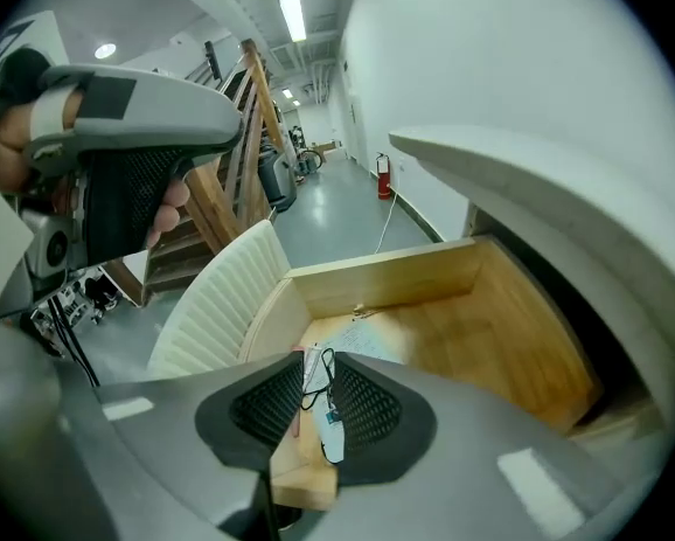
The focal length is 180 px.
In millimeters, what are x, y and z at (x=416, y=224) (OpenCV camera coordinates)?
(623, -354, 1319)

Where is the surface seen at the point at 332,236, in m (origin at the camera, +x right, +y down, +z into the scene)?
(-0.042, -0.280, 1.437)

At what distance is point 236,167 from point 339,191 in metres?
1.40

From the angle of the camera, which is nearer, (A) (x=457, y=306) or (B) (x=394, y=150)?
(A) (x=457, y=306)

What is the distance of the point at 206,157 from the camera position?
7.0 centimetres

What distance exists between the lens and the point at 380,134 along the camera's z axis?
62.76 inches

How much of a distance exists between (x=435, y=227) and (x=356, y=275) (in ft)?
3.62

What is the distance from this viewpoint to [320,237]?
57.26 inches

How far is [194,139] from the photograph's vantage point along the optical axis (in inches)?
2.04

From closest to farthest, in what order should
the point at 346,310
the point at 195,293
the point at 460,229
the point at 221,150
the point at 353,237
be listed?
the point at 221,150
the point at 195,293
the point at 346,310
the point at 460,229
the point at 353,237

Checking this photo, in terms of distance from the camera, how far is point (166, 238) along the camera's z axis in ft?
4.10

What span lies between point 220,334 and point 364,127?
109.75 inches

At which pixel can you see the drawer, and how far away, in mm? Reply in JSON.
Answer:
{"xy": [395, 281], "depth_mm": 228}

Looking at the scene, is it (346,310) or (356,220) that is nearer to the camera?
(346,310)

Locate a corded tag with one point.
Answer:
(331, 430)

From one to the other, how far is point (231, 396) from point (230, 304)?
11.2 cm

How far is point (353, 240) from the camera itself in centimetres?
133.9

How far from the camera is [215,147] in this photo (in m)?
0.06

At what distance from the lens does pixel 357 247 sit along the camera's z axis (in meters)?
1.27
